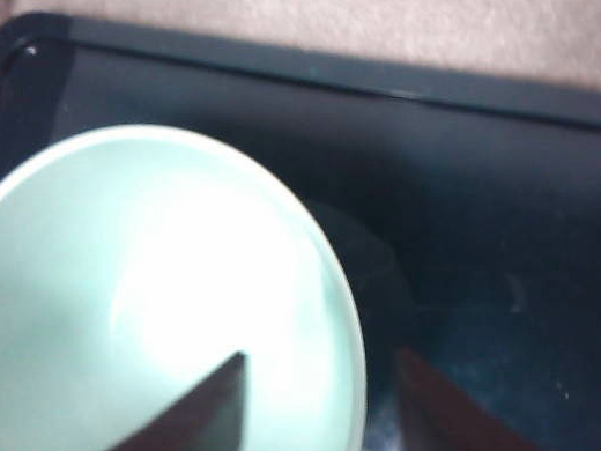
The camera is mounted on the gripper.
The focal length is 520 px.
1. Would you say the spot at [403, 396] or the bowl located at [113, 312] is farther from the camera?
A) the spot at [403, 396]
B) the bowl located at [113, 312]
B)
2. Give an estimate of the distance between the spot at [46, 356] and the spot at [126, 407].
3.1cm
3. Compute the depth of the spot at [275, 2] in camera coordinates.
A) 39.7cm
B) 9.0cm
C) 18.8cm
C)
